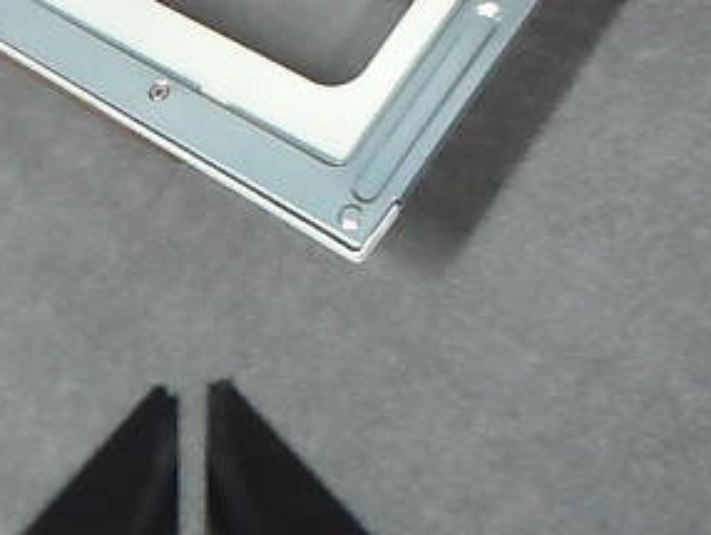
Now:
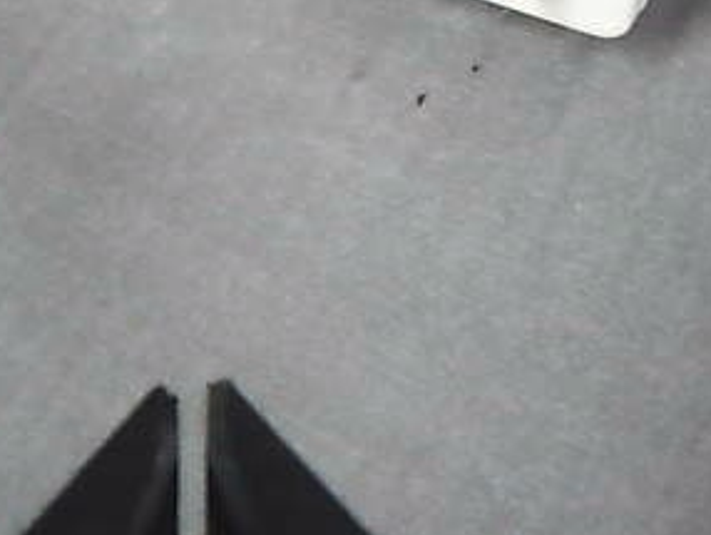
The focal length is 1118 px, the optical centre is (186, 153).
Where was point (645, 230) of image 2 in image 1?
out of view
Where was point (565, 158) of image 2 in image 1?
out of view
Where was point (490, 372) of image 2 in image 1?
[686, 284]
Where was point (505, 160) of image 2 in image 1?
out of view
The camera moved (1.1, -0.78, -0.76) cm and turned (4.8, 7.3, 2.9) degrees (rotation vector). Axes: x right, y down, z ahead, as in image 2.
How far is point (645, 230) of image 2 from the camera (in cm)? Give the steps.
In image 1: out of view, so can't triangulate
Depth ~ 35.3 cm
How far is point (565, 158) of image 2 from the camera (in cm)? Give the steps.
In image 1: out of view, so can't triangulate
Depth ~ 37.0 cm
